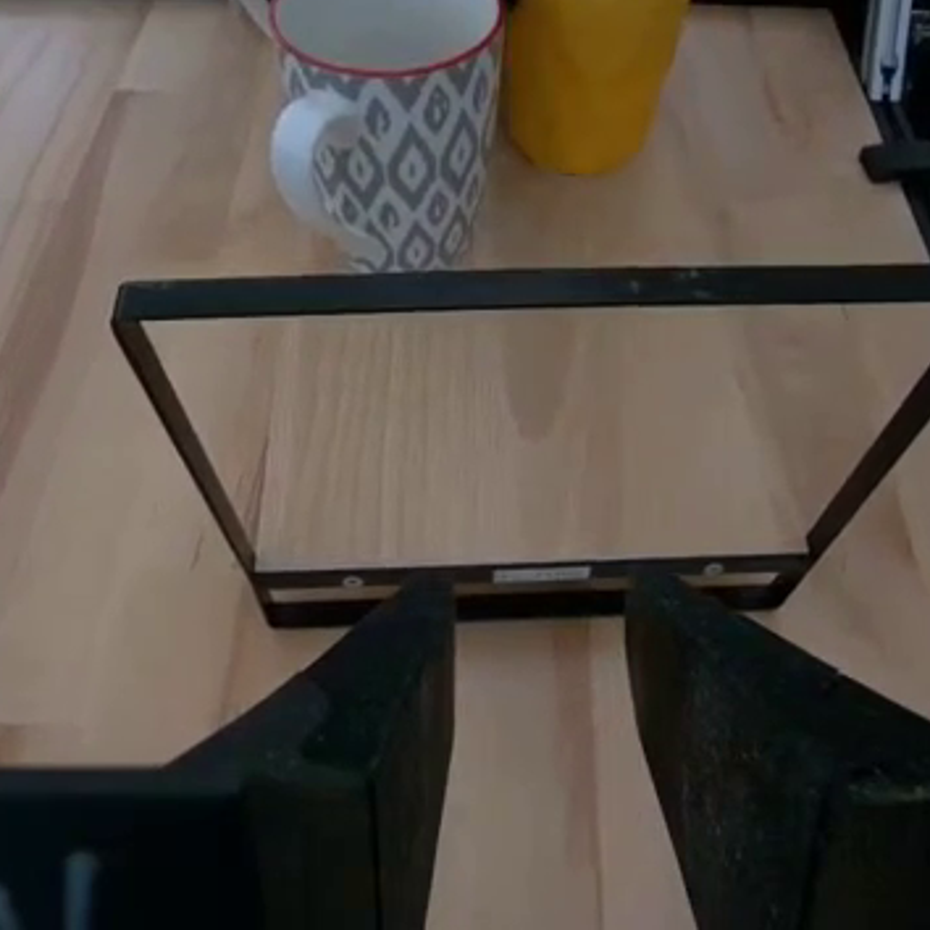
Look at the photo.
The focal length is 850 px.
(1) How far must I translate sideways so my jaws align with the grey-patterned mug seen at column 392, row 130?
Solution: 0.041 m to the left
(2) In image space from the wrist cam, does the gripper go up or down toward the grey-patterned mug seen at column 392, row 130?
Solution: Up
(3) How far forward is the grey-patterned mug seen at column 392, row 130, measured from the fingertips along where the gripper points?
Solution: 0.227 m
